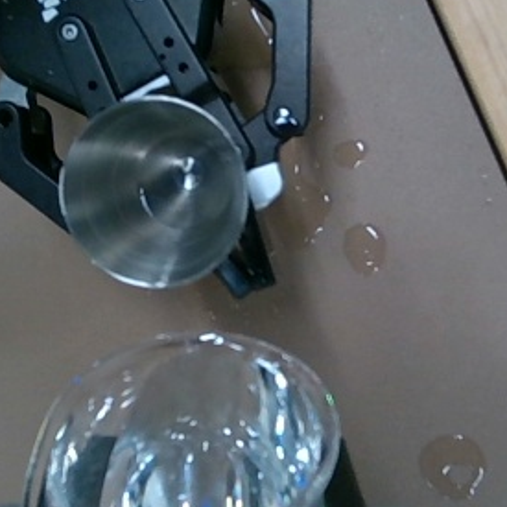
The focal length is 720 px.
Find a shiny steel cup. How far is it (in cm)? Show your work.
Location: (153, 174)
Edges: (142, 99), (164, 286)
Size in the image = sqrt((164 - 142)^2 + (286 - 99)^2) = 188 px
Real size: about 4.5 cm
Distance = focal length * real size / size in the image = 720 * 4.5 / 188 = 17.2 cm
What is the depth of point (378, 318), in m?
0.300
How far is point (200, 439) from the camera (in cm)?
15.4
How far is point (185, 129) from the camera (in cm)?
17.1
